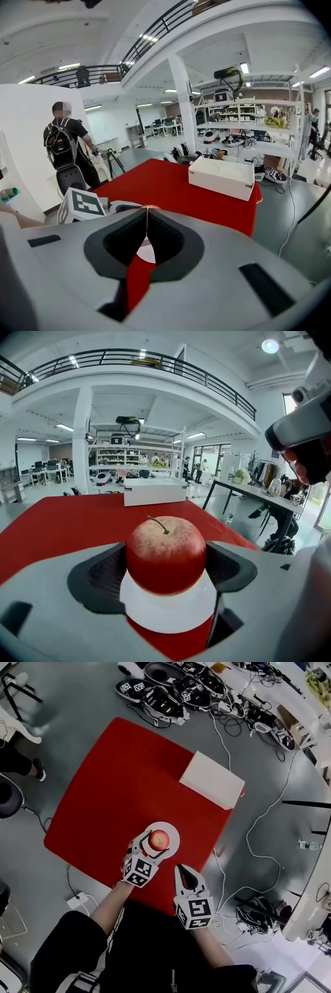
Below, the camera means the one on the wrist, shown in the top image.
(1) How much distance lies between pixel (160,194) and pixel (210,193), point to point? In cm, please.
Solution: approximately 20.6 cm
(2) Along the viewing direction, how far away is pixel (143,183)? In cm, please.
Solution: approximately 50.8 cm
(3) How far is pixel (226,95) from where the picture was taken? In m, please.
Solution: approximately 1.463 m
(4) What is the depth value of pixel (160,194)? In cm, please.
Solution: approximately 41.8 cm
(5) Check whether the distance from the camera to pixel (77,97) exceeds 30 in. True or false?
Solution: true
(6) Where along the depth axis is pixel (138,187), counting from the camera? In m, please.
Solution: approximately 0.479 m
